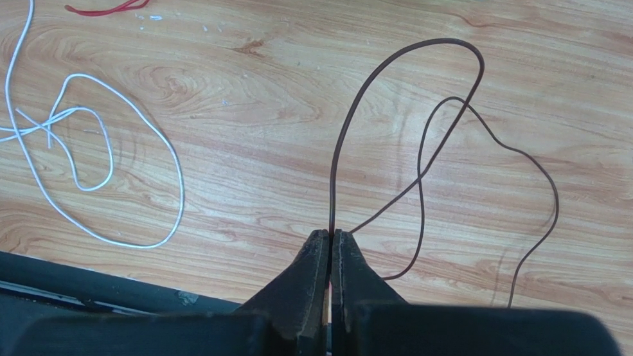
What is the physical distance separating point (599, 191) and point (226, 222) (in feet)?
0.94

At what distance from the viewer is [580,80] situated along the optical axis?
291mm

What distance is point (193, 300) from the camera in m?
0.35

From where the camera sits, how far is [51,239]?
352mm

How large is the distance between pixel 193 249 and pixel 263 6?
19.6 cm

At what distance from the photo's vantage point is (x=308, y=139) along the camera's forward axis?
0.32 m

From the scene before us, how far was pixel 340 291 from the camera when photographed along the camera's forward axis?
88 millimetres

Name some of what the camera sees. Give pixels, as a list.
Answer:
- brown cable [335,157]

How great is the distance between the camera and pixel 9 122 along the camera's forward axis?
339 millimetres

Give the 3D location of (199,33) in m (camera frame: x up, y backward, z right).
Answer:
(0.107, -0.313, -0.086)

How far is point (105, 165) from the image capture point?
0.34 metres

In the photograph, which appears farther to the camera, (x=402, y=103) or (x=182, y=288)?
(x=182, y=288)

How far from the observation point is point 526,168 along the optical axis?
0.30 meters

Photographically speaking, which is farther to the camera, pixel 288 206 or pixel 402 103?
pixel 288 206

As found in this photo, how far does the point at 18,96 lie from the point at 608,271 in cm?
48.2

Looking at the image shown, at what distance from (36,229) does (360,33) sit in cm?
31.0

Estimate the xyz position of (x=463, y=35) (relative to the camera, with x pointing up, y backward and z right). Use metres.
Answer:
(0.102, -0.294, 0.105)

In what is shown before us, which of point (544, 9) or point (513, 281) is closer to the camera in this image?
point (544, 9)
